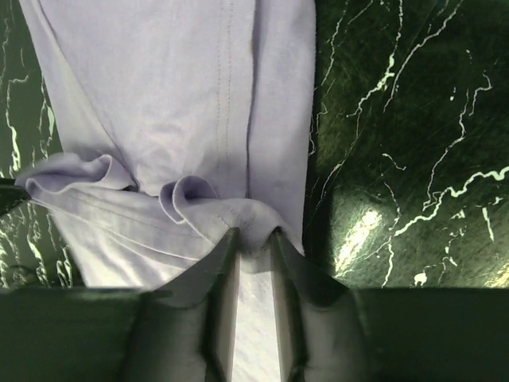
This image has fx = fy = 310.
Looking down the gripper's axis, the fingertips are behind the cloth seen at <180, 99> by 8.7 cm.
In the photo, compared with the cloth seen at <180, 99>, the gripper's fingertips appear lower.
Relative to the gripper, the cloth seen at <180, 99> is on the left.
